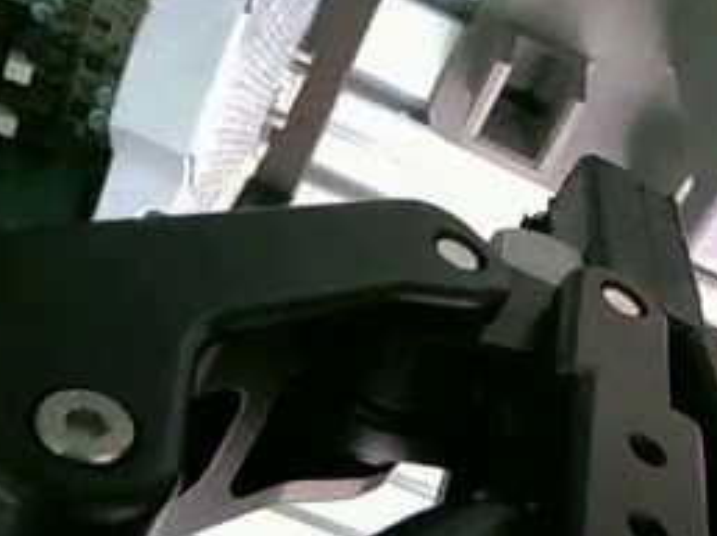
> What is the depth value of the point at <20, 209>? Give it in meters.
Approximately 0.370 m
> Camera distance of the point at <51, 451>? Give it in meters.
Approximately 0.075 m
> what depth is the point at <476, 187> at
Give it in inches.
Approximately 15.7 in
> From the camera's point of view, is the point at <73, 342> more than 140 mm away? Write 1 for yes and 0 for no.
0
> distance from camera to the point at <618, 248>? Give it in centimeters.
Approximately 14.1 cm
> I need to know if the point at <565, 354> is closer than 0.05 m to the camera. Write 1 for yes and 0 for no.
0
